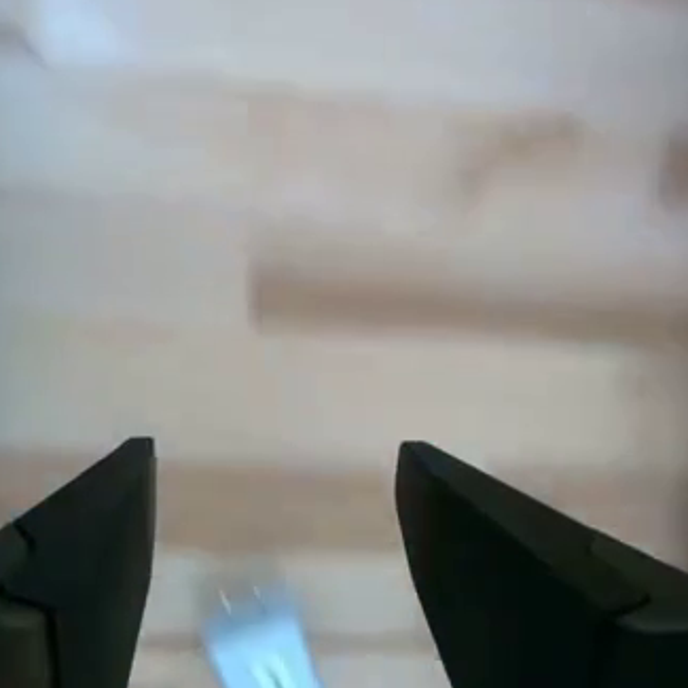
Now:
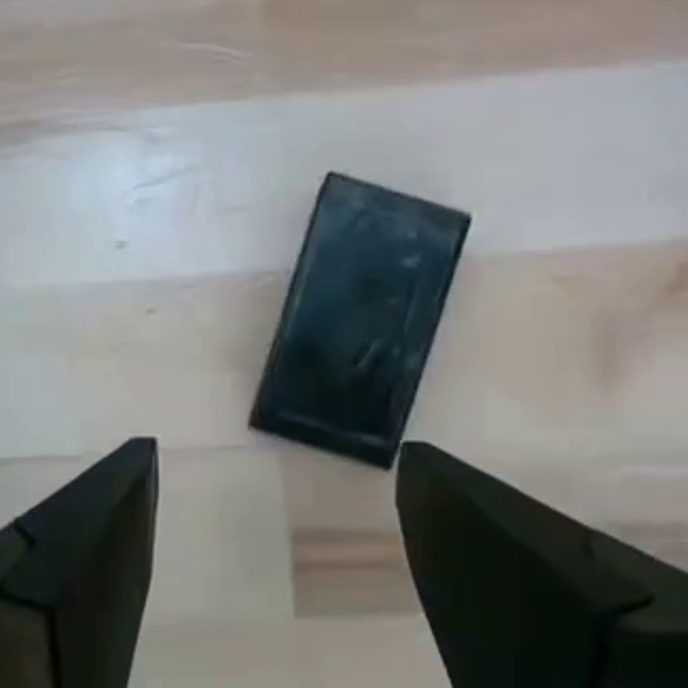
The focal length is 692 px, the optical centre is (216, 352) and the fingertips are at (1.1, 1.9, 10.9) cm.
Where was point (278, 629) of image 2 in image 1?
[243, 349]
